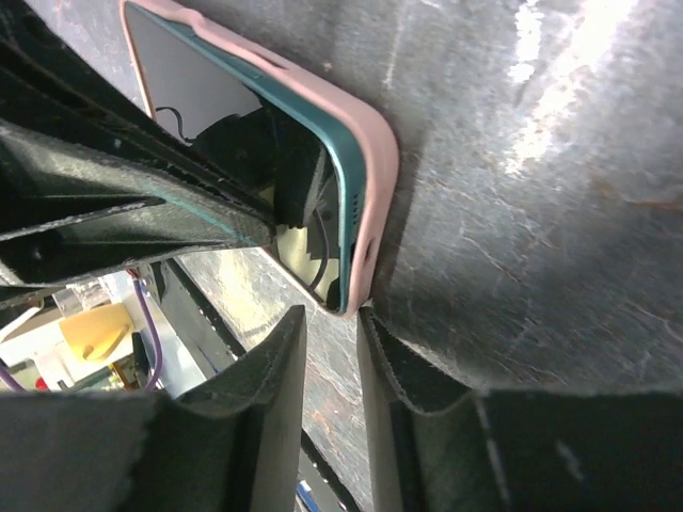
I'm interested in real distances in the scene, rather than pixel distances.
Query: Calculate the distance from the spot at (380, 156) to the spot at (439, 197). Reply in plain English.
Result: The 3D distance between the spot at (380, 156) and the spot at (439, 197) comes to 0.7 inches.
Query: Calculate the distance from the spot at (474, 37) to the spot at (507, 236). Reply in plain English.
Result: The 3D distance between the spot at (474, 37) and the spot at (507, 236) comes to 1.6 inches.
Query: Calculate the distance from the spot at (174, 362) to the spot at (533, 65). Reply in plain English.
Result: The 3D distance between the spot at (174, 362) and the spot at (533, 65) comes to 21.9 inches.
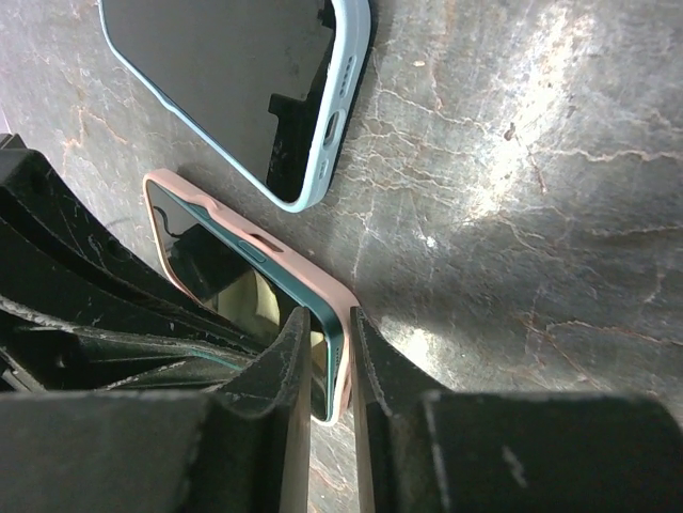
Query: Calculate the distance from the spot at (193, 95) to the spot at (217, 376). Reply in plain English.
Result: The 3D distance between the spot at (193, 95) and the spot at (217, 376) comes to 4.5 inches.
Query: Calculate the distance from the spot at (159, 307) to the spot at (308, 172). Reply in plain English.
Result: The 3D distance between the spot at (159, 307) and the spot at (308, 172) comes to 3.0 inches.
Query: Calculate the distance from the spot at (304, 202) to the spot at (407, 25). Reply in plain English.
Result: The 3D distance between the spot at (304, 202) and the spot at (407, 25) comes to 2.4 inches.
